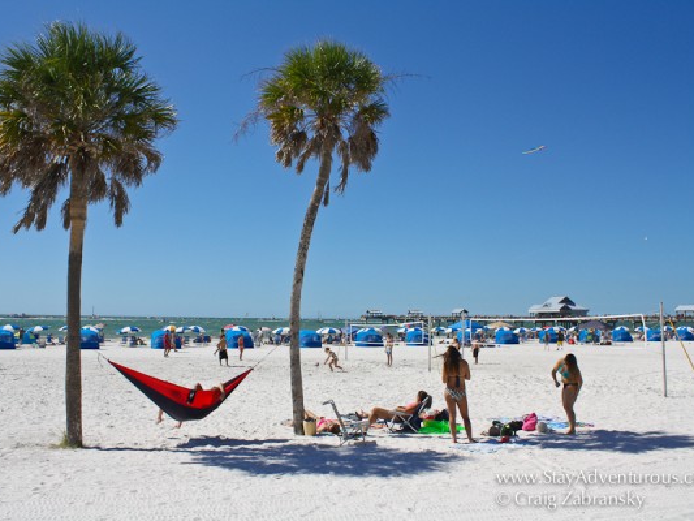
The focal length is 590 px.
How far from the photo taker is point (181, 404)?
318 inches

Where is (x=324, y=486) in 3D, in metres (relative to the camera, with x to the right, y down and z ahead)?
(-0.21, 2.18, 5.67)

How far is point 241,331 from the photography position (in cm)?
3492

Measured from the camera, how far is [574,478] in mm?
5843

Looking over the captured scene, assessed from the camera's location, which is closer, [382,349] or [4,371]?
[4,371]

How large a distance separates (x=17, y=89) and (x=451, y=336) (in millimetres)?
42957

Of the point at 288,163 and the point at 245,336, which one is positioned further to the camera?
the point at 245,336

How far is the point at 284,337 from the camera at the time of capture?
1655 inches

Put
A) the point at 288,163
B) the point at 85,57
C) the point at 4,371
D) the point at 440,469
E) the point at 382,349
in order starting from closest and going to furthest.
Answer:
the point at 440,469, the point at 85,57, the point at 288,163, the point at 4,371, the point at 382,349

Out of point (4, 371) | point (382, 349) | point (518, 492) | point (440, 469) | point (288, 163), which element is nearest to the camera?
point (518, 492)

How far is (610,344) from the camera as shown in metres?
42.2

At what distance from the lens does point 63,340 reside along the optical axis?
140 feet

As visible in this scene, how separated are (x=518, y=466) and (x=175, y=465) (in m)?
3.82

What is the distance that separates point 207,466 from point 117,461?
113 cm

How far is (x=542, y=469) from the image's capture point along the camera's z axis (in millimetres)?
6291

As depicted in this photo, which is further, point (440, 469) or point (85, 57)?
point (85, 57)

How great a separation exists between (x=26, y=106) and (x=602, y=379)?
15.5 meters

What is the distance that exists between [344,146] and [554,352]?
29113 millimetres

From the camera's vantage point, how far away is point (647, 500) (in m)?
5.04

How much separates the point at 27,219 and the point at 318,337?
30.4 meters

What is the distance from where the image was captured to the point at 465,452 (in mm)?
7246

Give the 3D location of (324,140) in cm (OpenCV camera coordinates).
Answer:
(-34, -185, 904)

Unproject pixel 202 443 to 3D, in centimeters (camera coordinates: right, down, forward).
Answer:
(-202, 255, 815)
